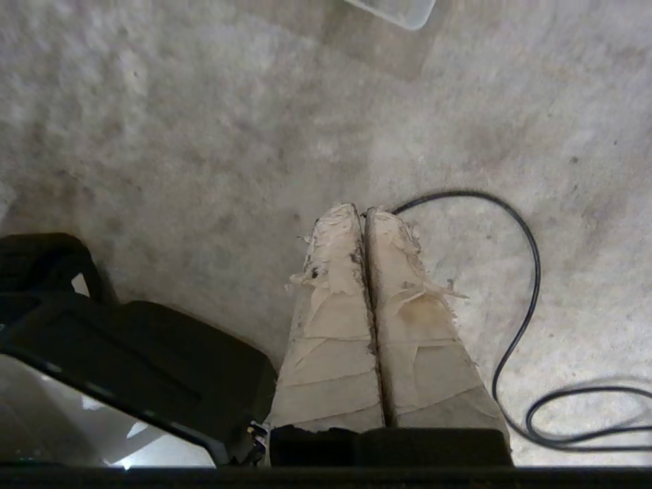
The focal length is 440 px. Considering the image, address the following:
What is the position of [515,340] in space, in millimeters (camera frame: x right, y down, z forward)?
(229, 117, 527)

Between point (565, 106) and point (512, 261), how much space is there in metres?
0.169

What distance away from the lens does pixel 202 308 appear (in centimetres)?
52.7

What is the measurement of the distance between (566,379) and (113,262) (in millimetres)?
582

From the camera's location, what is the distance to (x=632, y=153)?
1.467 feet

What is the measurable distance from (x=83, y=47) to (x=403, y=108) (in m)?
0.321

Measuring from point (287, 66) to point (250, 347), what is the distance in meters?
0.311

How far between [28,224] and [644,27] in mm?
672

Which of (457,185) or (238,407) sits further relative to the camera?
(457,185)

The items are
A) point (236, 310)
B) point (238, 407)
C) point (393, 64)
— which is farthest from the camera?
point (236, 310)

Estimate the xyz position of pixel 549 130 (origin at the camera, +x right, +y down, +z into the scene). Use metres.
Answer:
(0.225, -0.116, 0.439)

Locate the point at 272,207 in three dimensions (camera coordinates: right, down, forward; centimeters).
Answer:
(-6.0, -4.0, 47.8)

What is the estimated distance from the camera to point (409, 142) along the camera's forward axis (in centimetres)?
44.8

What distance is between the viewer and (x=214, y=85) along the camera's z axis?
1.422 ft

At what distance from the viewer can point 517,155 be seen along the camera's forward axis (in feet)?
1.475

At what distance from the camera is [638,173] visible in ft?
1.493

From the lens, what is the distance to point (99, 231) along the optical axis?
0.495 metres

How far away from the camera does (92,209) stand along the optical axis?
0.486 meters

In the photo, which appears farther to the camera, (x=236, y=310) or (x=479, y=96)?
(x=236, y=310)

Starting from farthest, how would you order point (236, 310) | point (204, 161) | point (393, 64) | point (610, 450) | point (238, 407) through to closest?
point (610, 450)
point (236, 310)
point (204, 161)
point (393, 64)
point (238, 407)

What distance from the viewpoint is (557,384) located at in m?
0.558

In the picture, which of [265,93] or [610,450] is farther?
[610,450]

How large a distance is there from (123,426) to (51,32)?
1.241 feet
